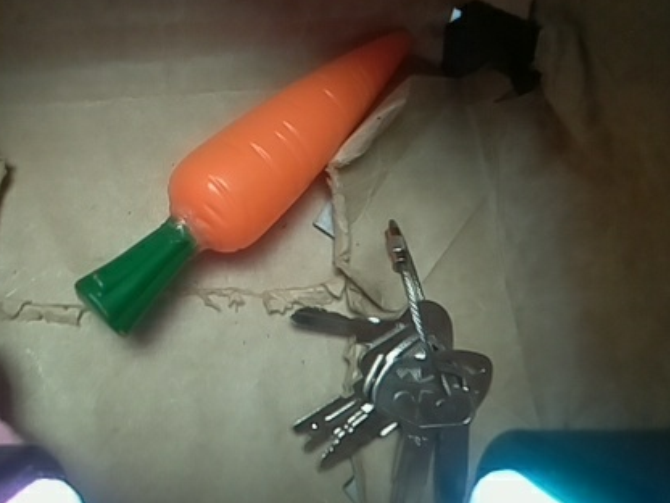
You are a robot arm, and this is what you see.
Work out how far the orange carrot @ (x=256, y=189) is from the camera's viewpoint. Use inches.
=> ~5 inches
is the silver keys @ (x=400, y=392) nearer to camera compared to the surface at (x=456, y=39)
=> Yes
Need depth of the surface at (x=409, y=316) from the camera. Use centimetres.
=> ~16 centimetres
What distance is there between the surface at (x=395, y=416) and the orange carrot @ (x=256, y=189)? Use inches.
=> ~3 inches
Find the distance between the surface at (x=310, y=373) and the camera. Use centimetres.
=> ~15 centimetres
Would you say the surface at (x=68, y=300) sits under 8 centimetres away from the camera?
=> No
